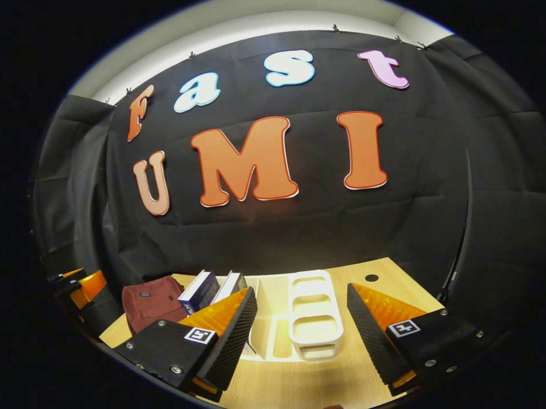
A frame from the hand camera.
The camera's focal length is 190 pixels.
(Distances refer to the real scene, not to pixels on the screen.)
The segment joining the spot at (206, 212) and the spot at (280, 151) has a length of 37.3 centimetres.
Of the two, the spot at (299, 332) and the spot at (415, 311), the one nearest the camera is the spot at (415, 311).
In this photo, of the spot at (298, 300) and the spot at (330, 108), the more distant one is the spot at (330, 108).
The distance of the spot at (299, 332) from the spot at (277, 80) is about 81.7 centimetres.
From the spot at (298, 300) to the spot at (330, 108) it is 63.7 centimetres.
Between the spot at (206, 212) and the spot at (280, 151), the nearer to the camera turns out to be the spot at (280, 151).
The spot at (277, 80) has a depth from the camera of 50.4 centimetres.
